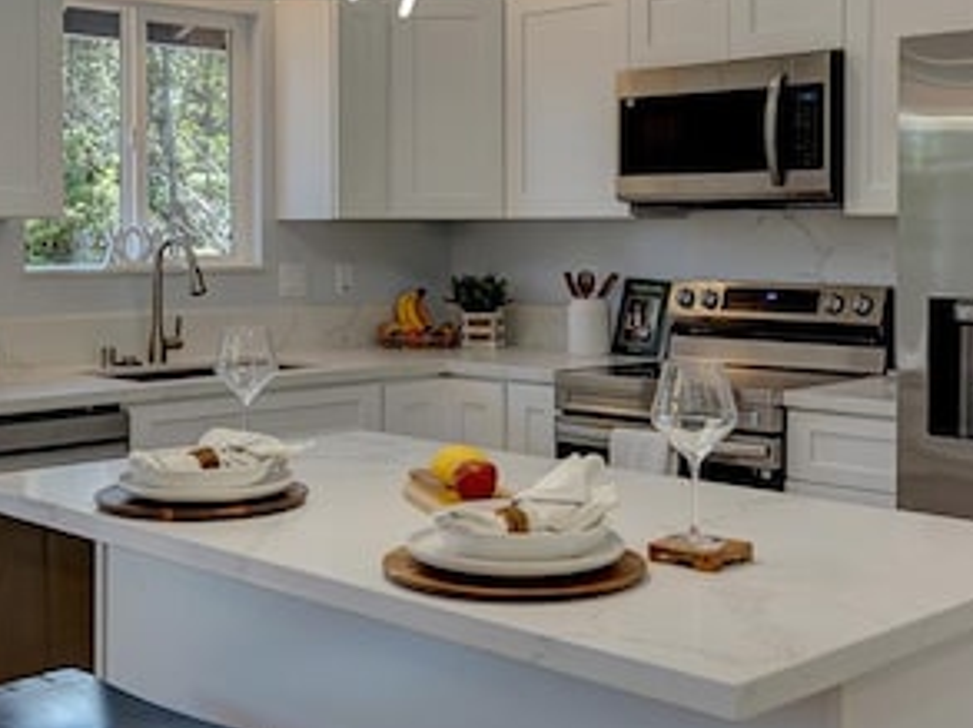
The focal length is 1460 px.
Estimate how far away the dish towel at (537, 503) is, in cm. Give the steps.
Endpoints: (440, 521), (609, 473)
Actual size ~ 21.9 cm
Size in the image = sqrt((609 - 440)**2 + (521 - 473)**2) = 176 px
Distance from the camera = focal length * actual size / size in the image = 1460 * 21.9 / 176 = 181.7 cm
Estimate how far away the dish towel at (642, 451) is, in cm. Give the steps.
Endpoints: (607, 450), (676, 458)
Actual size ~ 13.9 cm
Size in the image = sqrt((676 - 607)**2 + (458 - 450)**2) = 69 px
Distance from the camera = focal length * actual size / size in the image = 1460 * 13.9 / 69 = 294.1 cm
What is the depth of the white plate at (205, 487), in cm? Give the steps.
Endpoints: (115, 485), (298, 484)
Actual size ~ 27.5 cm
Size in the image = sqrt((298 - 115)**2 + (485 - 484)**2) = 183 px
Distance from the camera = focal length * actual size / size in the image = 1460 * 27.5 / 183 = 219.4 cm
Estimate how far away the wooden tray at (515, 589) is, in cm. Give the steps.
Endpoints: (383, 575), (647, 577)
Actual size ~ 31.3 cm
Size in the image = sqrt((647 - 383)**2 + (577 - 575)**2) = 264 px
Distance from the camera = focal length * actual size / size in the image = 1460 * 31.3 / 264 = 173.1 cm
